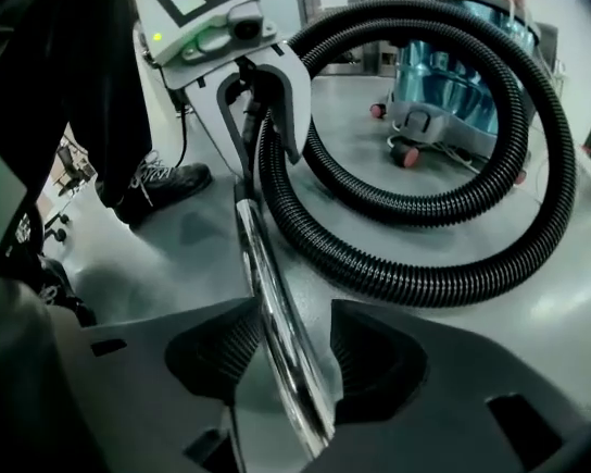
<question>I need to know which of the spot at pixel column 350, row 133 and the spot at pixel column 367, row 234 is farther from the camera.</question>
<answer>Farther: the spot at pixel column 350, row 133</answer>
<question>I need to know which of the spot at pixel column 189, row 200 and the spot at pixel column 411, row 144 is farther from the camera.</question>
<answer>Farther: the spot at pixel column 189, row 200</answer>
<question>I need to know which of the spot at pixel column 334, row 296 and the spot at pixel column 146, row 169 is farther from the camera.</question>
<answer>Farther: the spot at pixel column 146, row 169</answer>
